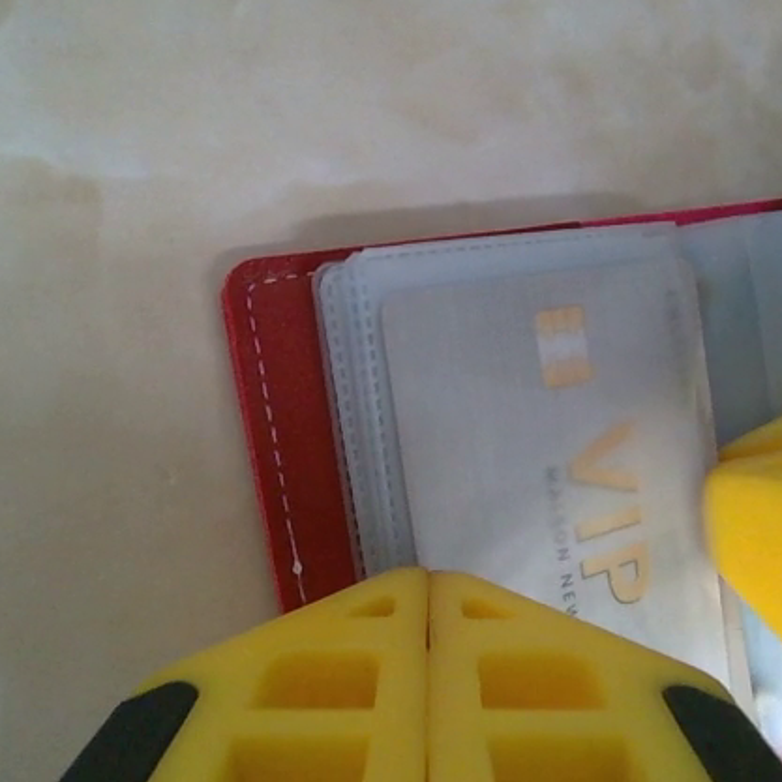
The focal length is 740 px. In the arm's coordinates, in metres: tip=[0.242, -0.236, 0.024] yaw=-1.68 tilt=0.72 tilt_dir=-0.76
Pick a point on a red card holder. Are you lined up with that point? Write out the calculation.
Red card holder: pixel (270, 314)
Going straight down, the gripper lands at: (387, 588)
Offset right in the image ≈ -0.018 m
Offset up in the image ≈ 0.037 m
Image right, in the arm's axes = (cos(yaw), sin(yaw)) = (cos(-1.68), sin(-1.68)) = (-0.109, -0.994)
Image up, in the arm's axes = (-sin(yaw), cos(yaw)) = (0.994, -0.109)
Move = offset right · image right + offset up · image up = -0.018 · (-0.109, -0.994) + 0.037 · (0.994, -0.109) = (0.039, 0.014) m
New position = tip + move = (0.242, -0.236) + (0.039, 0.014) = (0.281, -0.222) m
Distance to move = √(0.039² + 0.014²) = 0.041 m
Lined up (within 0.02 m)? 0.041 ≥ 0.02, so no
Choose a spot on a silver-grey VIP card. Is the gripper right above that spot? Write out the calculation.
Silver-grey VIP card: pixel (554, 398)
Going straight down, the gripper lands at: (387, 588)
Offset right in the image ≈ 0.018 m
Offset up in the image ≈ 0.027 m
Image right, in the arm's axes = (cos(yaw), sin(yaw)) = (cos(-1.68), sin(-1.68)) = (-0.109, -0.994)
Image up, in the arm's axes = (-sin(yaw), cos(yaw)) = (0.994, -0.109)
Move = offset right · image right + offset up · image up = 0.018 · (-0.109, -0.994) + 0.027 · (0.994, -0.109) = (0.025, -0.021) m
New position = tip + move = (0.242, -0.236) + (0.025, -0.021) = (0.267, -0.257) m
Distance to move = √(0.025² + (-0.021)²) = 0.033 m
Lined up (within 0.02 m)? 0.033 ≥ 0.02, so no
